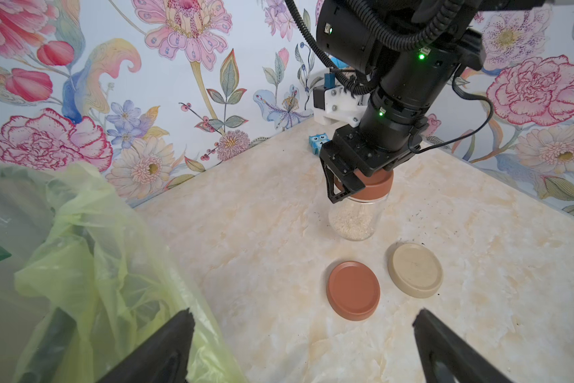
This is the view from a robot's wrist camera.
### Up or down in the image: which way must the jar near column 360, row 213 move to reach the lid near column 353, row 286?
Down.

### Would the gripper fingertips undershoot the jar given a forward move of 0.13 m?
Yes.

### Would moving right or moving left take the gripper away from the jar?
Left.

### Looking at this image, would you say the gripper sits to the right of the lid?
No.

